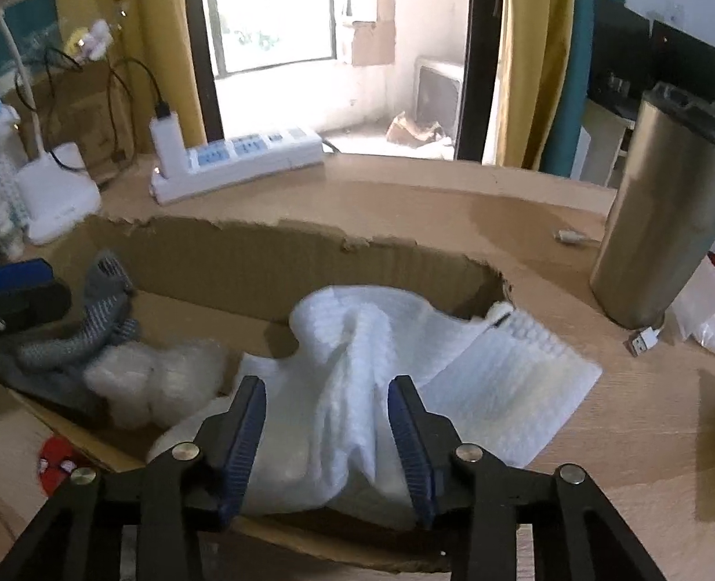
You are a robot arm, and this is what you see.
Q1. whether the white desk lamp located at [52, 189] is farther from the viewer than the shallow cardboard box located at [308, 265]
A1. Yep.

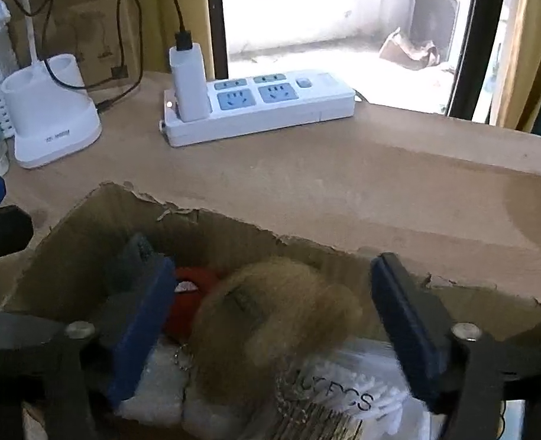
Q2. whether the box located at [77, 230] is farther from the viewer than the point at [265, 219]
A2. Nope.

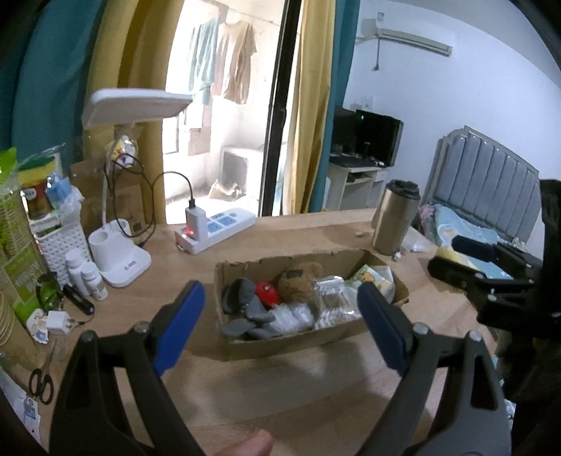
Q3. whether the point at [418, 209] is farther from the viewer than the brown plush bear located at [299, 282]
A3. Yep.

